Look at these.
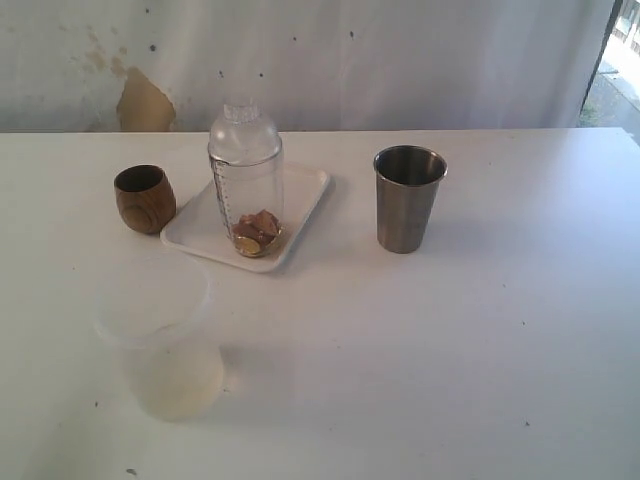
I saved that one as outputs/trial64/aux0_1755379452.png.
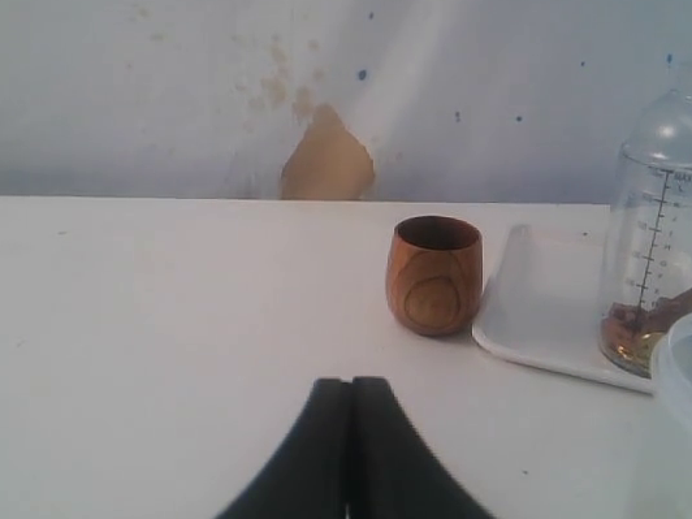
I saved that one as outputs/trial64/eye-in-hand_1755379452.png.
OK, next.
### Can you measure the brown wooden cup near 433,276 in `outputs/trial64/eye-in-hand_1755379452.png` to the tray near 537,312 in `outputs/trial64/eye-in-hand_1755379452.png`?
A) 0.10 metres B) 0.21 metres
A

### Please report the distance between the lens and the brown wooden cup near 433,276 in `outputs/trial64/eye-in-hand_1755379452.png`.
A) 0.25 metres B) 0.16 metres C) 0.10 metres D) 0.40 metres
D

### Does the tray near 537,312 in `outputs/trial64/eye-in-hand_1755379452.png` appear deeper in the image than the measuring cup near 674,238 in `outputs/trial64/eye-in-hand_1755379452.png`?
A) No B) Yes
B

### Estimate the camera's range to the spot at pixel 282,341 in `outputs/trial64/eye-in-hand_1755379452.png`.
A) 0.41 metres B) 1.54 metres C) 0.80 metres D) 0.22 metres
A

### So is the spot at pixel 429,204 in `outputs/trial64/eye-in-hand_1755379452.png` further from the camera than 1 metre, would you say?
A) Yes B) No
B

